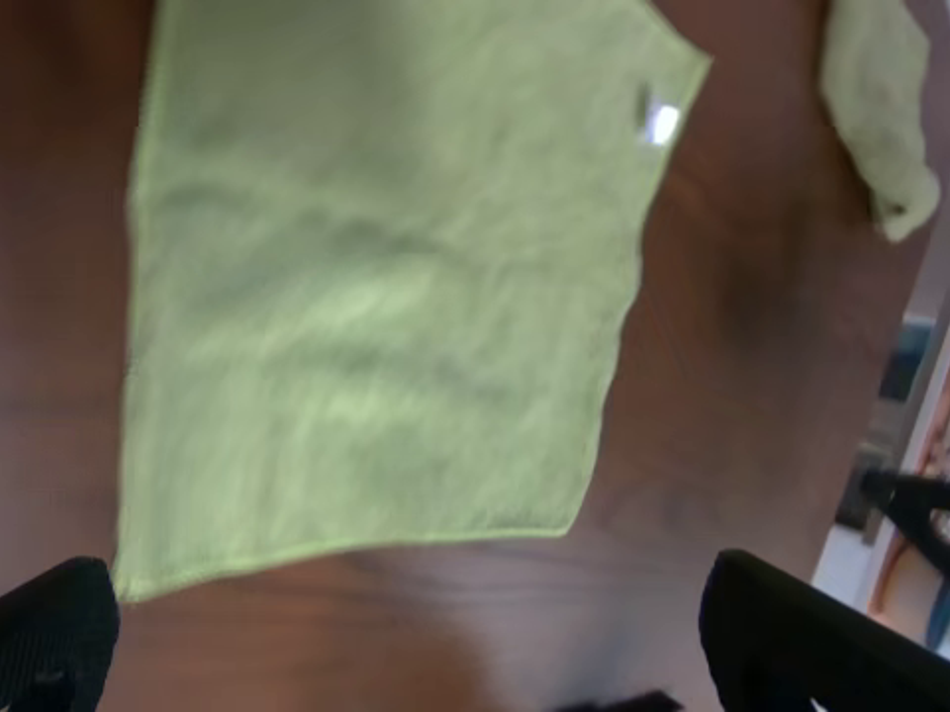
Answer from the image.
- From the fingertips, how would one move along the gripper's axes to arrive at the cloth located at (x=398, y=169), in millimeters? Count right and up and forward as positive.
= [1, 24, 212]
